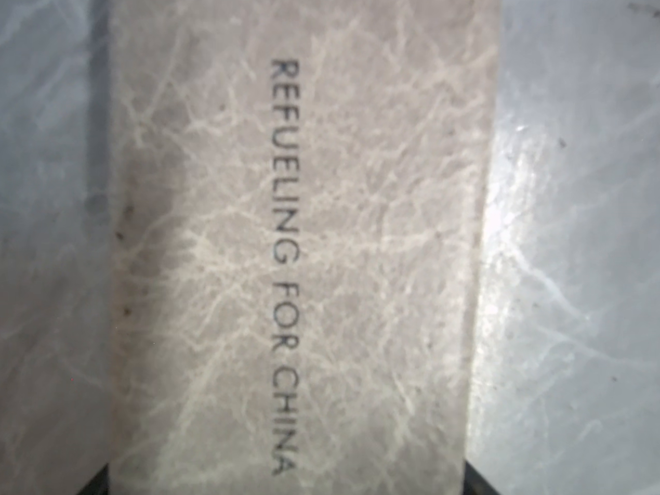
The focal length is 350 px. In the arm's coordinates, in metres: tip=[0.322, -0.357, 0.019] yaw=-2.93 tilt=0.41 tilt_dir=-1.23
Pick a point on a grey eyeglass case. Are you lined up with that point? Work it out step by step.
Grey eyeglass case: at (367, 193)
Going straight down, the gripper lands at: (289, 449)
Offset right in the picture ≈ 0.016 m
Offset up in the picture ≈ 0.063 m
Picture right, in the arm's axes = (cos(yaw), sin(yaw)) = (cos(-2.93), sin(-2.93)) = (-0.978, -0.210)
Picture up, in the arm's axes = (-sin(yaw), cos(yaw)) = (0.210, -0.978)
Move = offset right × picture right + offset up × picture up = 0.016 × (-0.978, -0.210) + 0.063 × (0.210, -0.978) = (-0.002, -0.065) m
Goal = tip + move = (0.322, -0.357) + (-0.002, -0.065) = (0.320, -0.422) m
Length of the move = √((-0.002)² + (-0.065)²) = 0.065 m
Lined up (within 0.02 m)? 0.065 ≥ 0.02, so no
